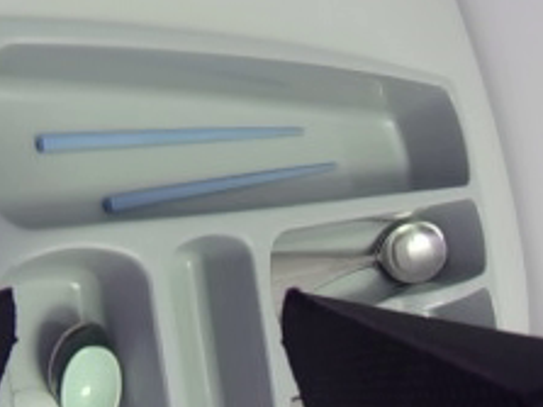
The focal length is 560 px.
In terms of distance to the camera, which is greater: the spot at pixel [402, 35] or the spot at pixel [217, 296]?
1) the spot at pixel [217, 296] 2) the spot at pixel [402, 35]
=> 2)
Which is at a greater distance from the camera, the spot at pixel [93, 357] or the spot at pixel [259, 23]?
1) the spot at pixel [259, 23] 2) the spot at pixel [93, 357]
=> 1)
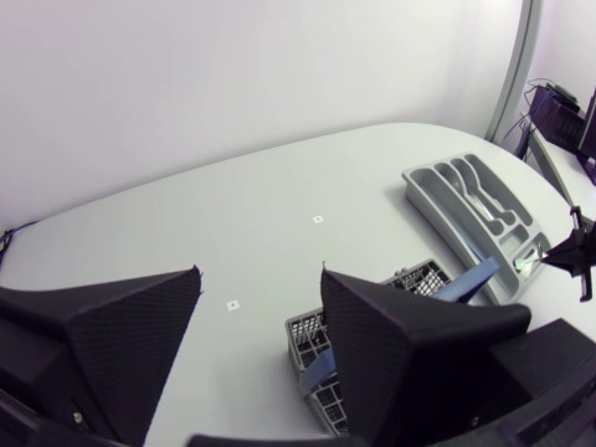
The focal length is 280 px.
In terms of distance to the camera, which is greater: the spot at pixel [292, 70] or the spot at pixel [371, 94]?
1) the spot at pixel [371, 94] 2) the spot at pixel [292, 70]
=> 1)
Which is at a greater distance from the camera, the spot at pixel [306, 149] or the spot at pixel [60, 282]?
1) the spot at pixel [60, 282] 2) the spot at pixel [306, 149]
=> 2)
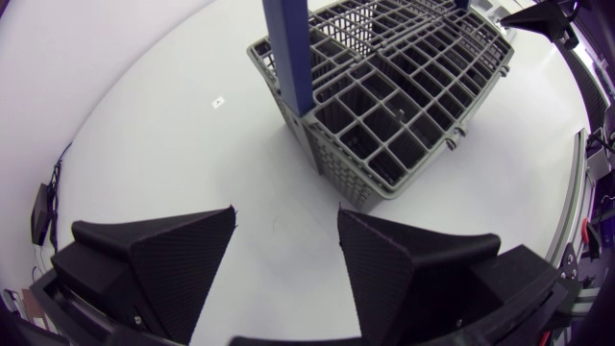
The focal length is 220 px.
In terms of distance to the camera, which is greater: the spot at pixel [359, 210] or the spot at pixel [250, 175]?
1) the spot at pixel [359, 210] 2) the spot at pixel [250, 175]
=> 2)
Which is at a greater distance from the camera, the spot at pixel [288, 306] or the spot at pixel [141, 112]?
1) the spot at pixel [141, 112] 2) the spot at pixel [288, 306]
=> 1)
